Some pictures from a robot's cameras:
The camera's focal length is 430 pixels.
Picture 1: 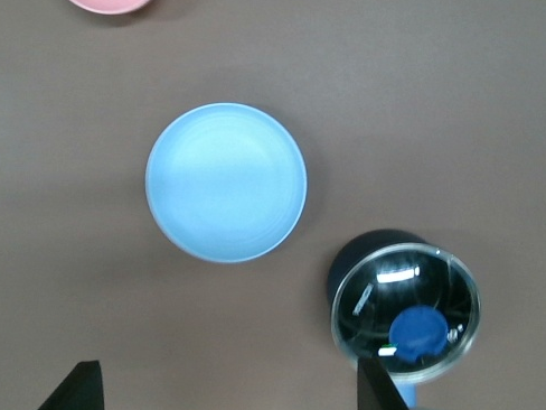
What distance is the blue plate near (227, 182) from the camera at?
In camera coordinates, the blue plate near (227, 182) has a depth of 55.6 cm.
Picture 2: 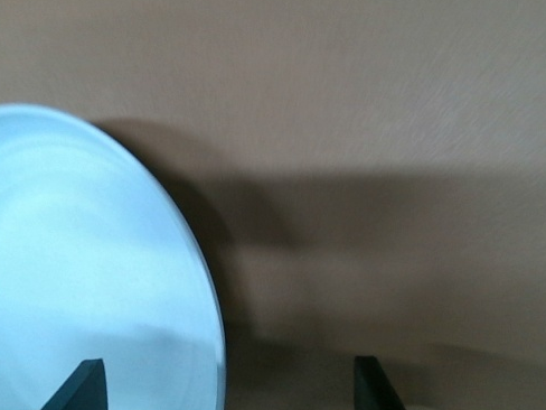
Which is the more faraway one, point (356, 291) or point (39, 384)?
Ranking point (356, 291) and point (39, 384) by depth, the farther comes out as point (39, 384).
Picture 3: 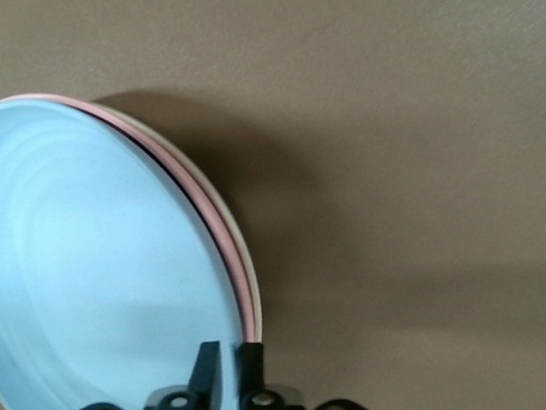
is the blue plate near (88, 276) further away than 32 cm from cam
no
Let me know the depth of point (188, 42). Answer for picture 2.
The distance between the lens and point (188, 42) is 18.3 cm.
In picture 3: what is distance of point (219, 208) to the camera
The z-distance from the camera to point (219, 208) is 15.5 cm.
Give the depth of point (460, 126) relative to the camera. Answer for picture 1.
Point (460, 126) sits 54.2 cm from the camera.
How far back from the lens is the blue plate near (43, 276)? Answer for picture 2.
The distance from the camera to the blue plate near (43, 276) is 21.3 cm.
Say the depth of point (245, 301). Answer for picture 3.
Point (245, 301) has a depth from the camera of 15.1 cm.
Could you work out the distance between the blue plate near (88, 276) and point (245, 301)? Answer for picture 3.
Straight-line distance, the blue plate near (88, 276) to point (245, 301): 8.2 cm.
